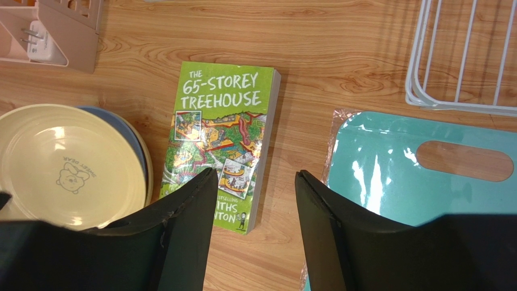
(1) If a spotlight crossed the photo starting at the right edge, would it light the blue plate at pixel <97, 111> before or after lighting the centre?
Solution: after
(2) If the camera had to face the blue plate at pixel <97, 111> squarely, which way would it rotate, left or right?
Solution: left
